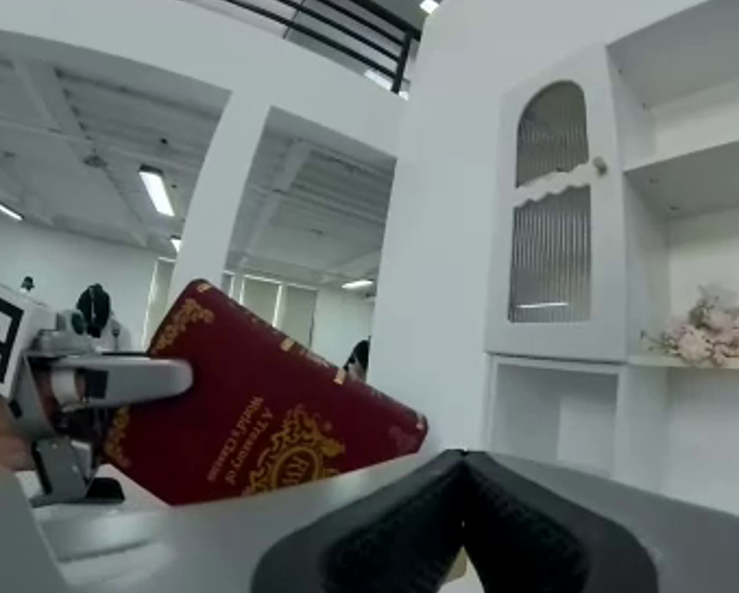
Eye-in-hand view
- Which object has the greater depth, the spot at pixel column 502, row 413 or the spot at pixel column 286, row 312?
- The spot at pixel column 286, row 312
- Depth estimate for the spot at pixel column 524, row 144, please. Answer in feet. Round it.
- About 2 feet
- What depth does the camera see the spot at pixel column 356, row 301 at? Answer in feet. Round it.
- About 21 feet
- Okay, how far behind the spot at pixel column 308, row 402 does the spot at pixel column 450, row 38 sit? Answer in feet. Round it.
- About 4 feet
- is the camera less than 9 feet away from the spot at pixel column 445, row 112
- Yes
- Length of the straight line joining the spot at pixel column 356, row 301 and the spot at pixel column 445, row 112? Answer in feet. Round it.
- About 16 feet
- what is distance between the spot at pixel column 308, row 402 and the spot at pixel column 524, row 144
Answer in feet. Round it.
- About 2 feet
